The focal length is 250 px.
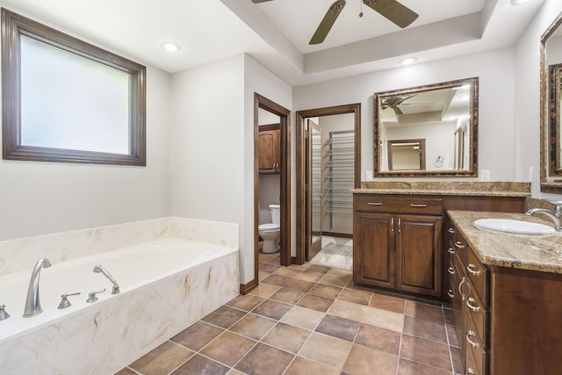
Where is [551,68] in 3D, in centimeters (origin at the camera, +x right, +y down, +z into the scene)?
(182, -80, 171)

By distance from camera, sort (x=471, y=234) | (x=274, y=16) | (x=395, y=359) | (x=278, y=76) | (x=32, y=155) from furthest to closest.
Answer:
(x=278, y=76)
(x=274, y=16)
(x=32, y=155)
(x=395, y=359)
(x=471, y=234)

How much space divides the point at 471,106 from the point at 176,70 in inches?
123

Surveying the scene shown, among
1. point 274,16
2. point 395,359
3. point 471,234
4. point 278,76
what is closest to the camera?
point 471,234

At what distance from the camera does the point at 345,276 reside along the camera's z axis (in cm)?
294

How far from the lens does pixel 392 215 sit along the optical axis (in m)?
2.39

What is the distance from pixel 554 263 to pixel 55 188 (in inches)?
116

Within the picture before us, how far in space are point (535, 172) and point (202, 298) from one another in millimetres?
2803

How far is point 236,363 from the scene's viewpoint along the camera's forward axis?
1.54 metres

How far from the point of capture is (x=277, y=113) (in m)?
3.13

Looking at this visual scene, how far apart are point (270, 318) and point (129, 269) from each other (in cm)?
136

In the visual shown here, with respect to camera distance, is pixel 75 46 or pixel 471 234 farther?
pixel 75 46

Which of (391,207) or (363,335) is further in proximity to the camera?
(391,207)

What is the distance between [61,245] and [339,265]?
2.88 m

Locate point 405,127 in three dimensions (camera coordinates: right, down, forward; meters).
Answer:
(1.37, -0.66, 2.80)

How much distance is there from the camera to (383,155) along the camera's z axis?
2.88 m

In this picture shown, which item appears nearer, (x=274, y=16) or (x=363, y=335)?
(x=363, y=335)

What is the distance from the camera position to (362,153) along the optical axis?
3.00 m

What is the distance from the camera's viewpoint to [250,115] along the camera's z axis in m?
2.57

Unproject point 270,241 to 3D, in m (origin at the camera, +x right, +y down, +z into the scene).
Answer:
(-0.17, 0.82, 3.90)

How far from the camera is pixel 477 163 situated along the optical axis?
2.47 meters

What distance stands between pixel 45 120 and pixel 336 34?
2716mm

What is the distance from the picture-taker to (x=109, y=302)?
1.46 meters
